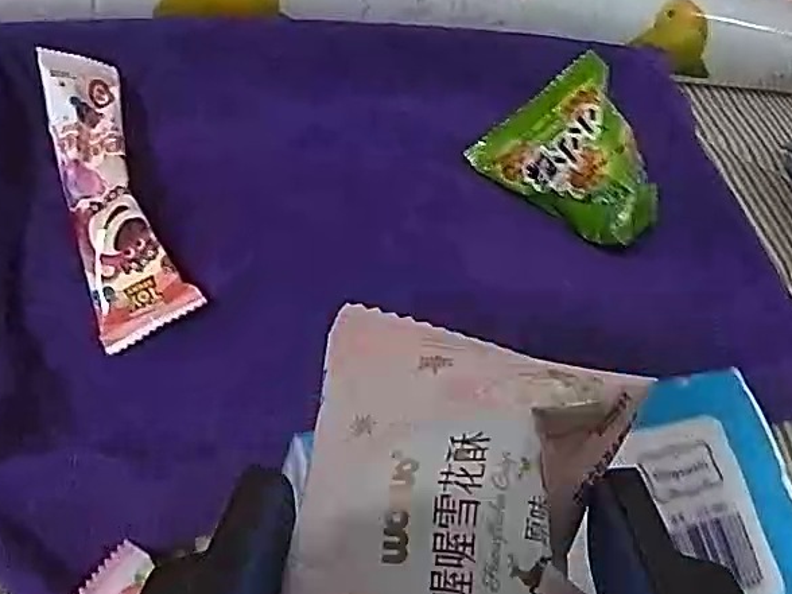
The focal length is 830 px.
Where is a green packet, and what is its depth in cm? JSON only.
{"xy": [570, 154], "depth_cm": 35.0}
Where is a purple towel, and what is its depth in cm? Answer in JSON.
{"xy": [301, 173], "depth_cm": 34.7}
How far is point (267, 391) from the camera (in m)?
0.28
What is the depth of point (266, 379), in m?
0.28
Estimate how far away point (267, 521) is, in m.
0.10
